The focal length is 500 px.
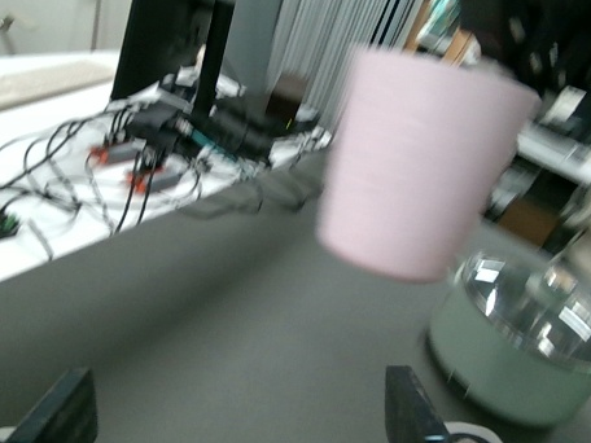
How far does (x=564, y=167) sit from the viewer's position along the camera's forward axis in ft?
6.830

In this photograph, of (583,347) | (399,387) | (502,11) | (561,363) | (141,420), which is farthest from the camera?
(583,347)

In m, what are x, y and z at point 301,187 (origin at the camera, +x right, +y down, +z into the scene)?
(0.012, -0.077, 1.127)

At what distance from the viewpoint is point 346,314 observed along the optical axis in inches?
32.20

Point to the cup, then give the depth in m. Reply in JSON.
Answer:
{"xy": [412, 172], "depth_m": 0.224}

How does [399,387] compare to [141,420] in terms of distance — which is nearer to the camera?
[399,387]

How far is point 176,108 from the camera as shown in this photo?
3.648ft

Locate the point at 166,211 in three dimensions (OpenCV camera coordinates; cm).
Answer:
(-22.8, -1.7, 87.8)

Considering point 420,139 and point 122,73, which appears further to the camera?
point 122,73

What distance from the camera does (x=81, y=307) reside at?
0.646 meters

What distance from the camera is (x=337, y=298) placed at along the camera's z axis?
84.2 cm

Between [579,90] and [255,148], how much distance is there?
2.991 feet

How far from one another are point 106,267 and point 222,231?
22.9 centimetres

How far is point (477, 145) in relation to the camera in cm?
21.7

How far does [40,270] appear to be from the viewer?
0.676 m

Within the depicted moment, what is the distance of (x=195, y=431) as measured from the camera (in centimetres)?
56.0

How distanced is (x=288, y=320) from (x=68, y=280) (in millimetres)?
319

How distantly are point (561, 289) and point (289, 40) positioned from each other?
2165 mm
